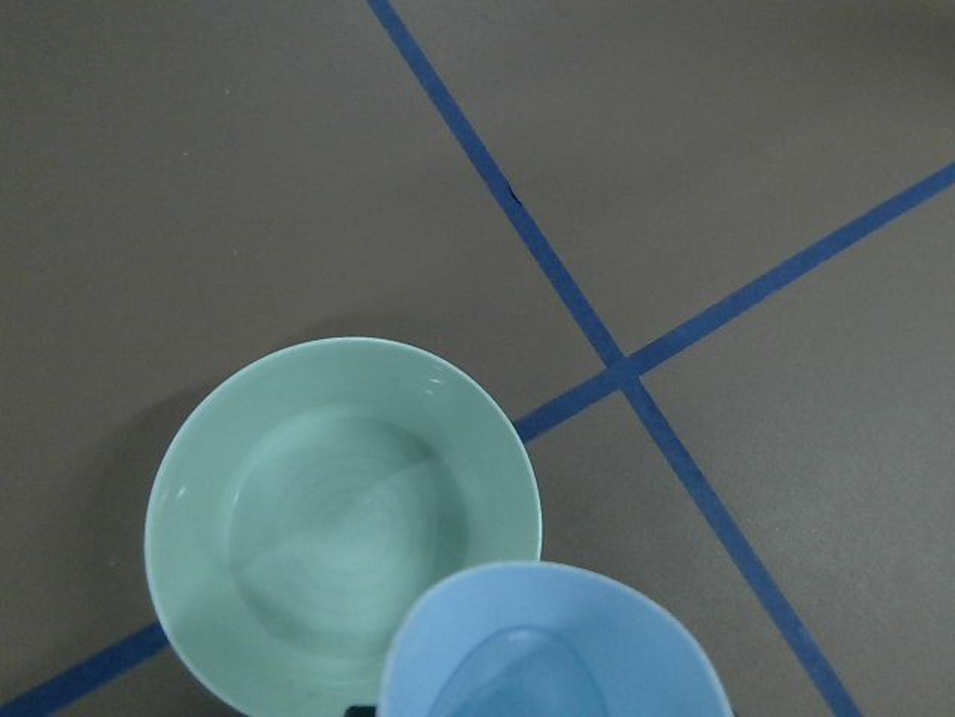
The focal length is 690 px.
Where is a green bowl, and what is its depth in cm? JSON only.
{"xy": [349, 471], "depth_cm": 25.7}
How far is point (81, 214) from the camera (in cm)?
27.7
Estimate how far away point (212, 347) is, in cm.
26.9
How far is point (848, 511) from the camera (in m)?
0.29
